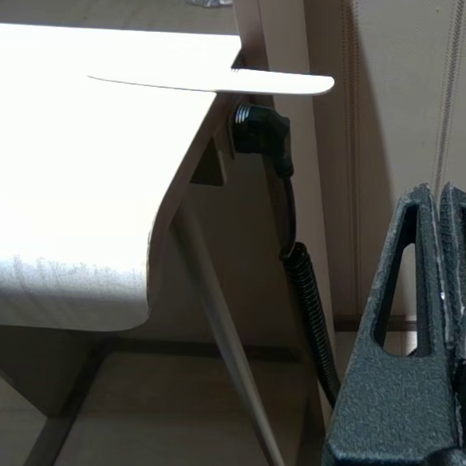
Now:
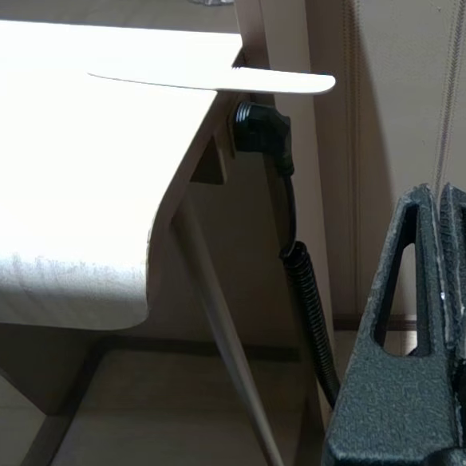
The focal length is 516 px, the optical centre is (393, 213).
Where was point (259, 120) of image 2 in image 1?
[258, 122]
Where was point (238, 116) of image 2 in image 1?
[238, 118]
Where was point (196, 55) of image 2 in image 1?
[195, 56]
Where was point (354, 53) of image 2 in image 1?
[353, 54]
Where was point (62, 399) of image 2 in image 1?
[64, 401]
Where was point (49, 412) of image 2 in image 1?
[51, 415]
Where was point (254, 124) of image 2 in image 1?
[254, 126]
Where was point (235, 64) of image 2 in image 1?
[234, 65]
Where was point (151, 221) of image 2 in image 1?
[151, 222]
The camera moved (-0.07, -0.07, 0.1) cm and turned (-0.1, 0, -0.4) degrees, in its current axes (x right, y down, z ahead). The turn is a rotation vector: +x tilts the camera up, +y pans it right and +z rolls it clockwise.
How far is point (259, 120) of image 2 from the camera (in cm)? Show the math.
Same point in image 1: (258, 122)
Lens distortion: small
Without the rotation = (258, 122) rotated by (0.1, 0, 0.4) degrees = (259, 120)
Parallax in x = 259 - 259 = 0 px, too small to triangulate
Depth by eye ≈ 37.9 cm
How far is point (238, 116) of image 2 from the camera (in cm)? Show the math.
Same point in image 1: (238, 118)
Lens distortion: small
Without the rotation = (238, 118) rotated by (0.1, 0, 0.4) degrees = (239, 116)
Parallax in x = 239 - 238 = 1 px, too small to triangulate
Depth by eye ≈ 37.7 cm
